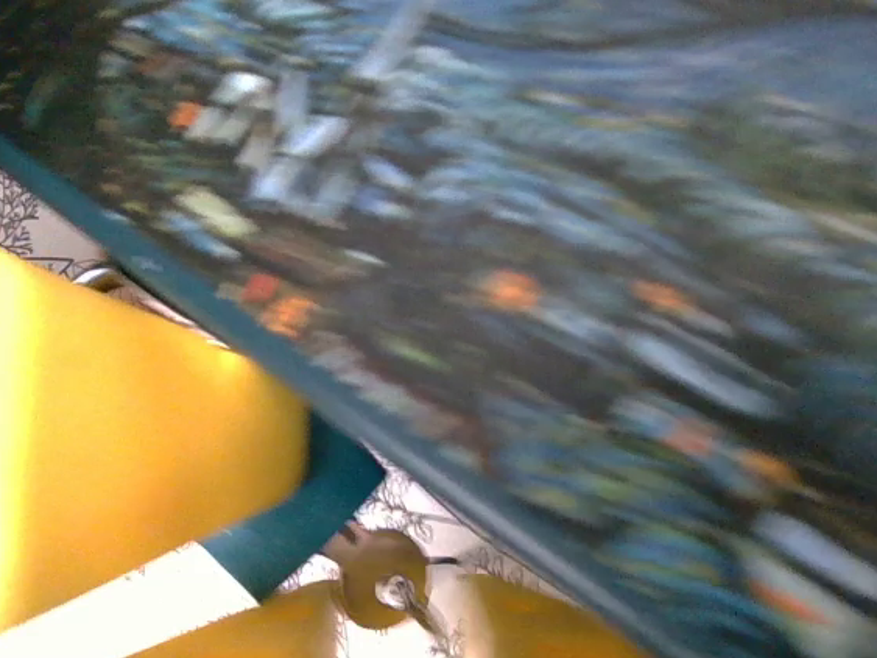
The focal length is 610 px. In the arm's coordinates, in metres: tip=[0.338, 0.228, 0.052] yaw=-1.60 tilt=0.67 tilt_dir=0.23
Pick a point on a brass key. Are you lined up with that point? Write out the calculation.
Brass key: at (380, 576)
Where the gripper would land if lowered straight down: (400, 605)
Error right in the picture ≈ -0.002 m
Error up in the picture ≈ 0.005 m
Picture right, in the arm's axes = (cos(yaw), sin(yaw)) = (cos(-1.60), sin(-1.60)) = (-0.029, -1.000)
Picture up, in the arm's axes = (-sin(yaw), cos(yaw)) = (1.000, -0.029)
Move = error right × picture right + error up × picture up = -0.002 × (-0.029, -1.000) + 0.005 × (1.000, -0.029) = (0.005, 0.002) m
Target = tip + move = (0.338, 0.228) + (0.005, 0.002) = (0.343, 0.230) m
Distance to move = √(0.005² + 0.002²) = 0.005 m
Lined up (within 0.02 m)? 0.005 < 0.02, so yes
